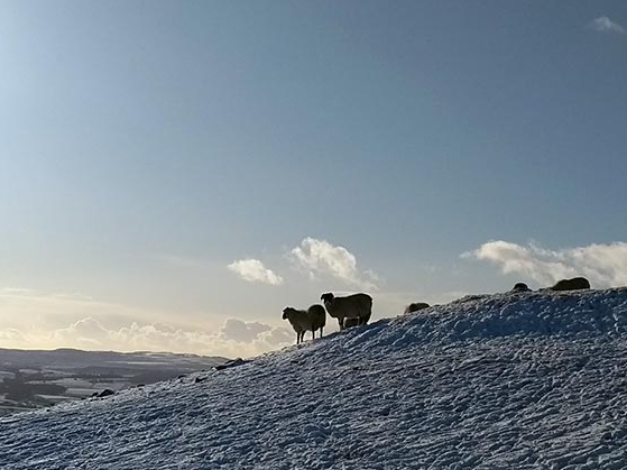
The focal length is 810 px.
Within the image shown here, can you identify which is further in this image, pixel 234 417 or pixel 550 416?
pixel 234 417

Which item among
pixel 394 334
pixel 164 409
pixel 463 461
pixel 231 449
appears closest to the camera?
pixel 463 461

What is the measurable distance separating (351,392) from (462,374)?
293cm

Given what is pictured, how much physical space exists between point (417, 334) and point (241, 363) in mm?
7678

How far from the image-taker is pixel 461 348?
2449 centimetres

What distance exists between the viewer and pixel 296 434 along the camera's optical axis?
18.7 metres

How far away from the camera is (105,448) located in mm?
20548

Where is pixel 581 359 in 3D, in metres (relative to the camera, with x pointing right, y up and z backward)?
(6.80, -3.17, -20.77)

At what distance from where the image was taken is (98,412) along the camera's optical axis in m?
25.3

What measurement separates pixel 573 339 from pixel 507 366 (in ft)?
11.6

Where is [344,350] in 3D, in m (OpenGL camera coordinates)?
(1.07, -3.94, -27.68)

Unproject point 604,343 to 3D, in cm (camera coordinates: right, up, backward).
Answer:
(801, -301, -2260)

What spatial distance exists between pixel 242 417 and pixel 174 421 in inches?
92.0

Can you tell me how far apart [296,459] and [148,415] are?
7620 millimetres

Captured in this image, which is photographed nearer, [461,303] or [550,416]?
[550,416]

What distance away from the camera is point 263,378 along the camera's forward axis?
25.8m

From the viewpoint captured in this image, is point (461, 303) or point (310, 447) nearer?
point (310, 447)

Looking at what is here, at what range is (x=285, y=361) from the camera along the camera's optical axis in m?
28.1

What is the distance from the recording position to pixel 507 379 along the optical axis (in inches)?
786

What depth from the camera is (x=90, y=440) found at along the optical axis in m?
21.6

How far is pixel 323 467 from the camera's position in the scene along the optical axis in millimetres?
16425

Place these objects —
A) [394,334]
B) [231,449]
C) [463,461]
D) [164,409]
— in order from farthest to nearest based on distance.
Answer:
[394,334] > [164,409] > [231,449] > [463,461]

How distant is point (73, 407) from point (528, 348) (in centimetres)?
1572
